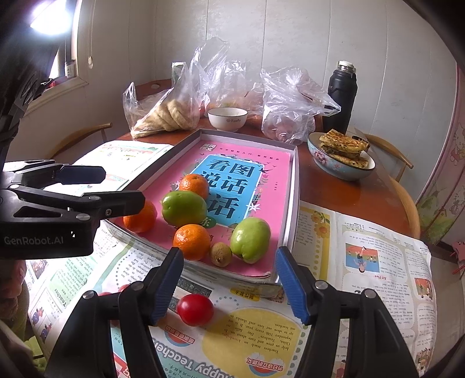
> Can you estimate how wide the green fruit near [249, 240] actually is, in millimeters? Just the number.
38
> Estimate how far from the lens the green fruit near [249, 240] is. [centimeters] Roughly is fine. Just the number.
16
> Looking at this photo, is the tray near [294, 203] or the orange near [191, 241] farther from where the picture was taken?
tray
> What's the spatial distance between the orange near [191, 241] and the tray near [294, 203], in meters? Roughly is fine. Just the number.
0.14
